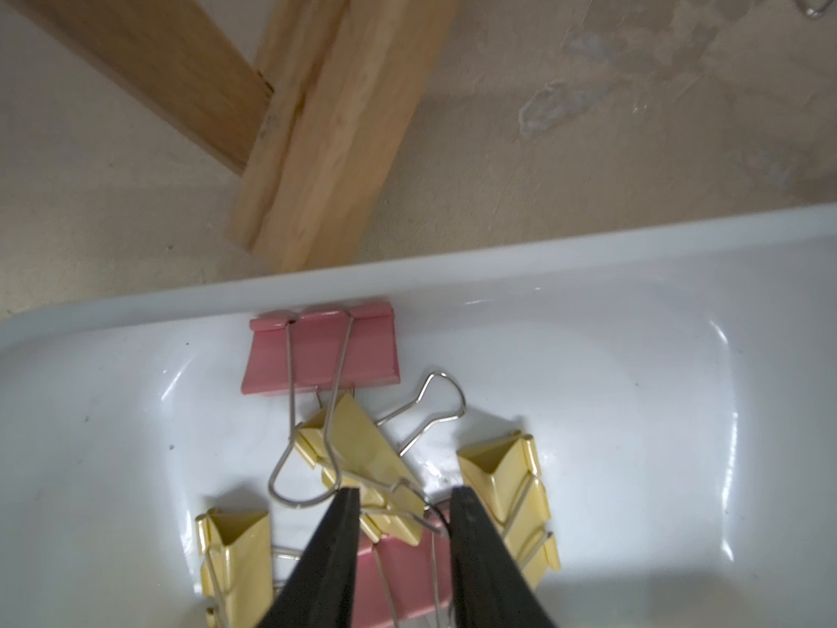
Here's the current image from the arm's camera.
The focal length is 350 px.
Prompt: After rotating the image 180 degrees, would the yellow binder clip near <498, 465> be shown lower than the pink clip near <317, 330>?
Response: No.

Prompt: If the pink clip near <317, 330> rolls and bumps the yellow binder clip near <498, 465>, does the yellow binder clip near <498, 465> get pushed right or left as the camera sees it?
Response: Right.

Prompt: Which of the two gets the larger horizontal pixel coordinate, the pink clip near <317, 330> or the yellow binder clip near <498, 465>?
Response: The yellow binder clip.

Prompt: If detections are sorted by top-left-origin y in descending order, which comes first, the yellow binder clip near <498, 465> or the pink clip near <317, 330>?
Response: The yellow binder clip.

